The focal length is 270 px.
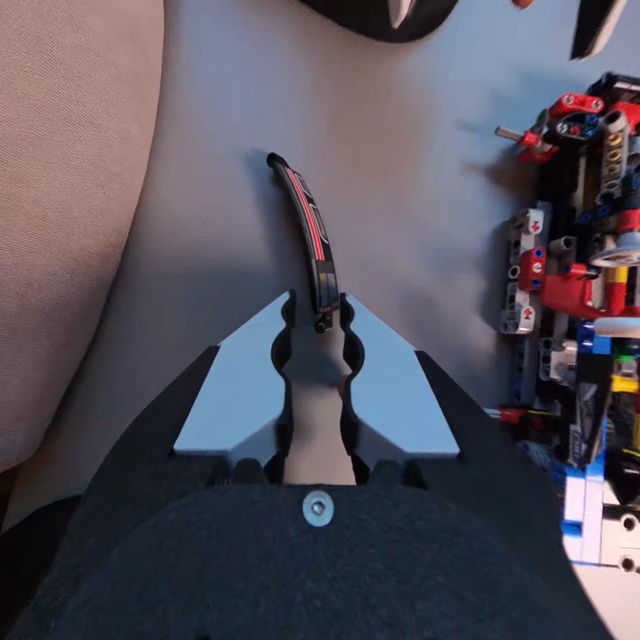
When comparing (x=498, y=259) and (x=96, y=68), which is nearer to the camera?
(x=96, y=68)

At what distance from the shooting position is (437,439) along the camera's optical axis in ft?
0.215

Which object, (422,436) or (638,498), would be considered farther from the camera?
(638,498)

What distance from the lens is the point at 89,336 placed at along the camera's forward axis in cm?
14.1

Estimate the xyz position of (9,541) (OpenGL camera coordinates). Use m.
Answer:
(-0.147, -0.105, -0.127)

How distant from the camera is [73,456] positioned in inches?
5.68

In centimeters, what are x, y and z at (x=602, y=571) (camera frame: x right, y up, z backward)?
(16.7, -14.9, -15.9)

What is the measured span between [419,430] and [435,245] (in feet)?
0.420

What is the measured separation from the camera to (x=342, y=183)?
0.161 meters

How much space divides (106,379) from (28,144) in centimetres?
10.9

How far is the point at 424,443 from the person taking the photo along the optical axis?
0.212 feet

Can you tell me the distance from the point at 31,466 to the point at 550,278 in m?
0.294

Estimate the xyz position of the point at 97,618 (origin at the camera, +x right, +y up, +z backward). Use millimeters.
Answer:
(-31, -42, -38)

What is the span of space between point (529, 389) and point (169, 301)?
0.208 metres

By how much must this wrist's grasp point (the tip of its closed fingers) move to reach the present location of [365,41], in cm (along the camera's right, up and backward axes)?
(2.8, 15.7, -1.3)

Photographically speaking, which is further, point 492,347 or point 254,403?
point 492,347

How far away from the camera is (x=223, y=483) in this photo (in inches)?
2.45

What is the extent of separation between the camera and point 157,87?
0.147 metres

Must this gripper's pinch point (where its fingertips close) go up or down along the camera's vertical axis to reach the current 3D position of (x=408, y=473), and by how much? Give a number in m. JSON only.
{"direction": "down", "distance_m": 0.051}

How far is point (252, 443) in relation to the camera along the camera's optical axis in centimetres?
6.5

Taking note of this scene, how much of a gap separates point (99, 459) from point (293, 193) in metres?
0.177

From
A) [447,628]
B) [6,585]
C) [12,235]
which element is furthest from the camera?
[6,585]

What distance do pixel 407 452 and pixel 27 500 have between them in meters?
0.202

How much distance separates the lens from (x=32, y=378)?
11.5cm

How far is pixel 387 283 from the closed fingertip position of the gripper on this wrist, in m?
0.041

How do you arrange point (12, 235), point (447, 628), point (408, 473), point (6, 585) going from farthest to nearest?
point (6, 585)
point (12, 235)
point (408, 473)
point (447, 628)

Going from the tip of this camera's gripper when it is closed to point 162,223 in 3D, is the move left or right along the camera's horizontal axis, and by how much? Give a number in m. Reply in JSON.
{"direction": "left", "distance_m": 0.090}
